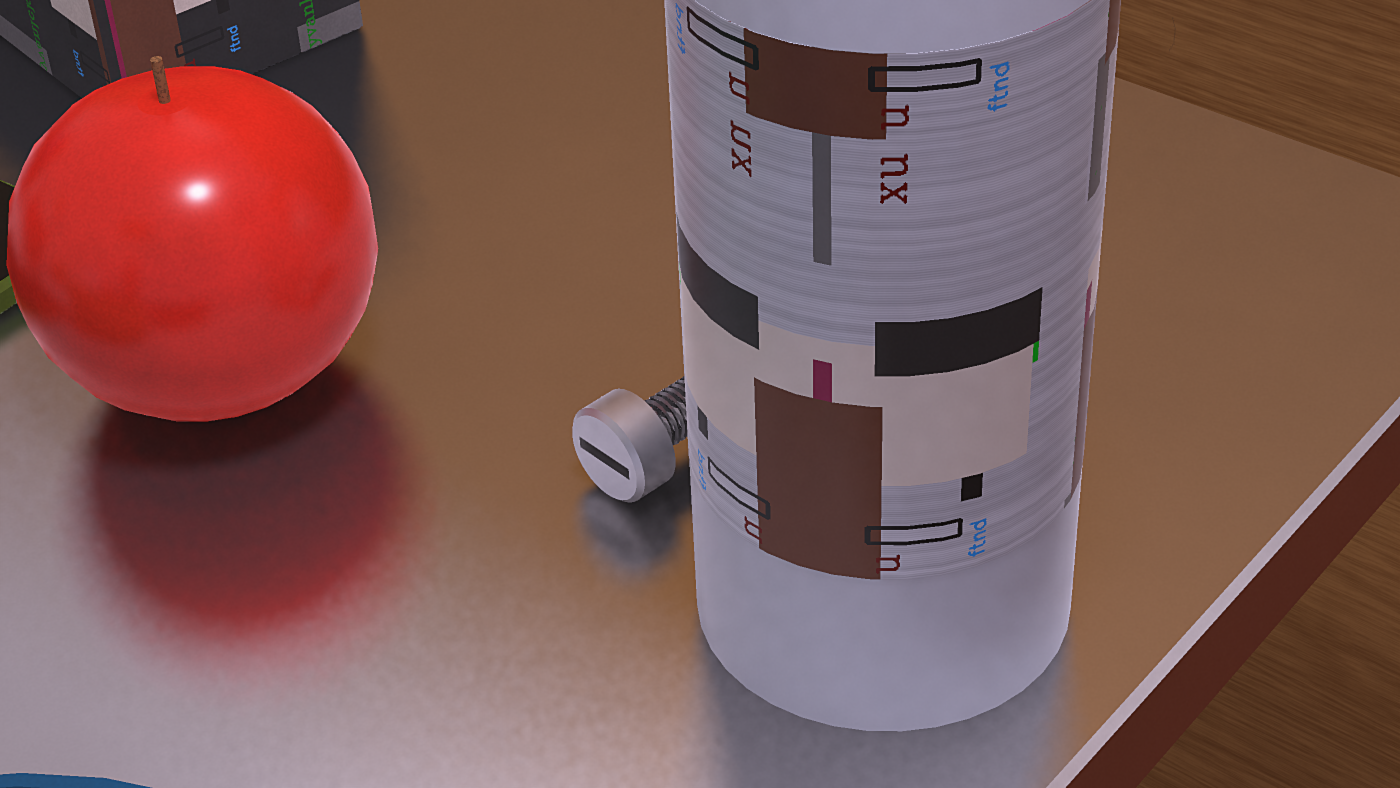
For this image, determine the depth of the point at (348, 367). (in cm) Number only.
55.5
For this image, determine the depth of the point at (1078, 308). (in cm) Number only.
41.8
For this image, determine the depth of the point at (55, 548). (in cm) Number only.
51.0
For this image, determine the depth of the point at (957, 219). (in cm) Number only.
38.6
